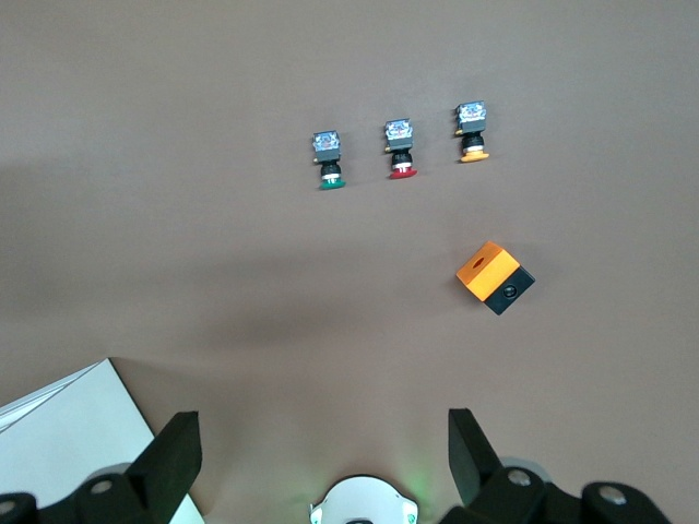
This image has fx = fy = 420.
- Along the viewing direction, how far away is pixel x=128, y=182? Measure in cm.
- 64 cm
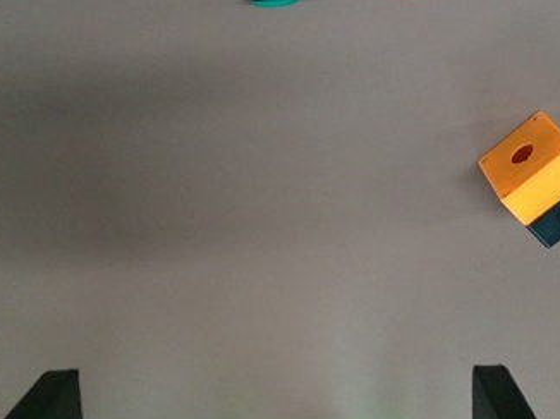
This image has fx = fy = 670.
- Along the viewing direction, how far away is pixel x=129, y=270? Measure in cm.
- 64 cm
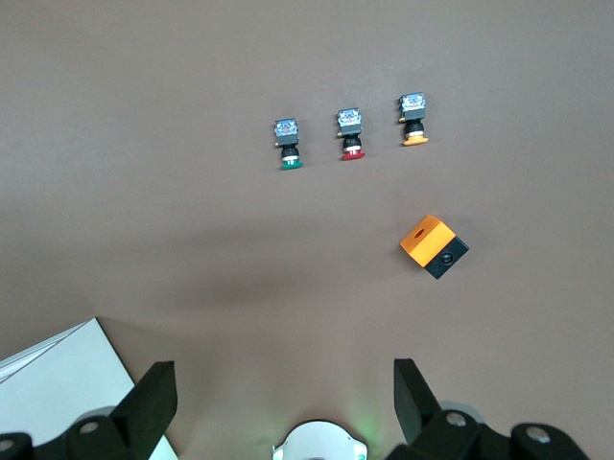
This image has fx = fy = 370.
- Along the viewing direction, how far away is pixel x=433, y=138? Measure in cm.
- 62 cm
